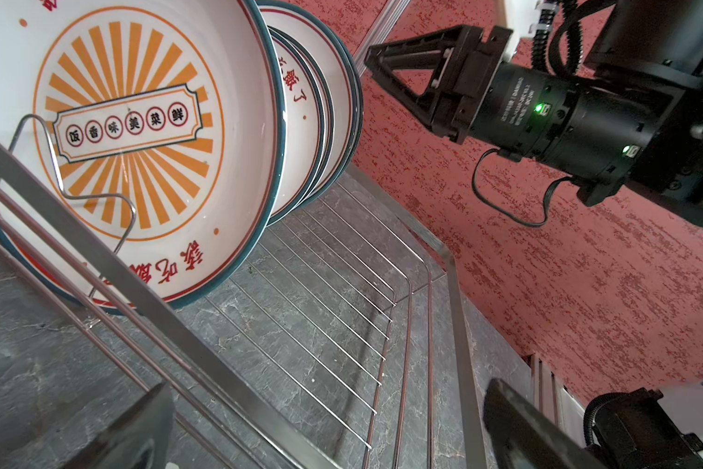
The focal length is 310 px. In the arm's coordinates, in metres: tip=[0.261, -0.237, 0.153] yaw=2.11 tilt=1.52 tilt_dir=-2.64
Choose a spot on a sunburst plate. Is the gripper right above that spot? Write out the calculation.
Sunburst plate: at (128, 126)
Going straight down, the gripper lands: below the image
Error right in the image ≈ -0.120 m
Error up in the image ≈ 0.132 m
Image right, in the arm's axes = (cos(yaw), sin(yaw)) = (cos(2.11), sin(2.11)) = (-0.513, 0.858)
Image up, in the arm's axes = (-sin(yaw), cos(yaw)) = (-0.858, -0.513)
Move = error right × image right + error up × image up = -0.120 × (-0.513, 0.858) + 0.132 × (-0.858, -0.513) = (-0.052, -0.171) m
Target = tip + move = (0.261, -0.237) + (-0.052, -0.171) = (0.209, -0.408) m
Length of the move = √((-0.052)² + (-0.171)²) = 0.179 m
Lined up (within 0.02 m)? 0.179 ≥ 0.02, so no
